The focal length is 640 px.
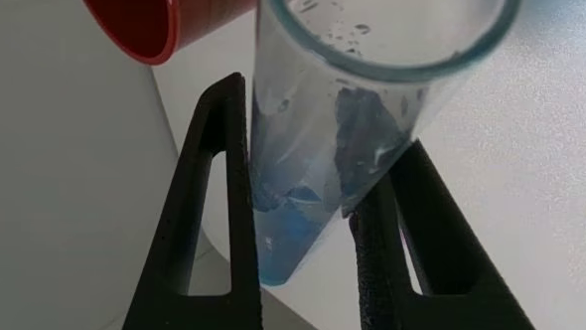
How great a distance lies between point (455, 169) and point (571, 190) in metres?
0.05

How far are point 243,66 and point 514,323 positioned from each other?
0.31 meters

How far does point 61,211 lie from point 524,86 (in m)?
0.36

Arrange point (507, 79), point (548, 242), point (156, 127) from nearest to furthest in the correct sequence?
point (507, 79) → point (548, 242) → point (156, 127)

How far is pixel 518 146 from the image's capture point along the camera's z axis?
258 millimetres

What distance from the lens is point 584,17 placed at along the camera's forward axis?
20.8 cm

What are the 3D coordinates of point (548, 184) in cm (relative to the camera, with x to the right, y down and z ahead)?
(9.8, 0.7, 25.7)

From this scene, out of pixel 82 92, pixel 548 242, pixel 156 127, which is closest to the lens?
pixel 548 242

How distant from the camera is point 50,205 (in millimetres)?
472

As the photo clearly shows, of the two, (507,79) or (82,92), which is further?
(82,92)

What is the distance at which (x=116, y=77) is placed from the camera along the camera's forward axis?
0.47m

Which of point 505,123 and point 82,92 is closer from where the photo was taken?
point 505,123

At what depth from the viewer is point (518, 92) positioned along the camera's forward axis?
0.24 metres

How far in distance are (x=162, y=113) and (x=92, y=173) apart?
0.238ft

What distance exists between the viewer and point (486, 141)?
270 mm

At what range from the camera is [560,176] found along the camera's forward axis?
25.1cm

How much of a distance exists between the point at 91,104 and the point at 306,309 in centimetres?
22.6

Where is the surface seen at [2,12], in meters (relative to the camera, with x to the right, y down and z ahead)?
(-0.185, -0.097, 0.388)

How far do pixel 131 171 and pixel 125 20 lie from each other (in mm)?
262

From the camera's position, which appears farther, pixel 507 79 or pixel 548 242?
pixel 548 242

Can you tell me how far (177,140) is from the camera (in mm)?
523

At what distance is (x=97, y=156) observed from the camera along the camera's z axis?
1.588ft

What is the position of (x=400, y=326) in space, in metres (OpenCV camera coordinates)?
(0.013, 0.019, 0.080)
